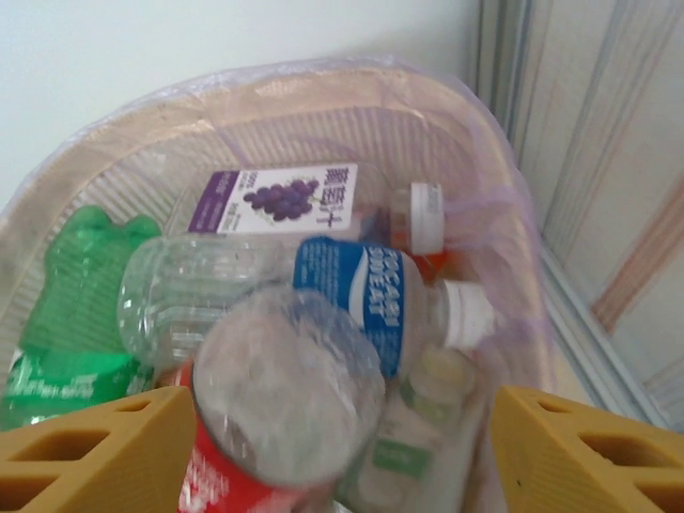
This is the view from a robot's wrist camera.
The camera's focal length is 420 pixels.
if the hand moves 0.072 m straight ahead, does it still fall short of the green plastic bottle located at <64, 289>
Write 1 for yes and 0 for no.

1

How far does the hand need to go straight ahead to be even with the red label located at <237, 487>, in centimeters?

Approx. 0.7 cm

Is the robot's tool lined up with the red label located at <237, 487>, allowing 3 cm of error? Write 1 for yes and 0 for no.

0

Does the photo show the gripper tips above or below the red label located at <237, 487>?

Above

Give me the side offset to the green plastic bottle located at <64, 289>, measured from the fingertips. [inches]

5.6 in to the left

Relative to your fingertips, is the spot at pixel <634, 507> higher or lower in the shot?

Lower

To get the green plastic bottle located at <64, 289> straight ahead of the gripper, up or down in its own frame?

Down

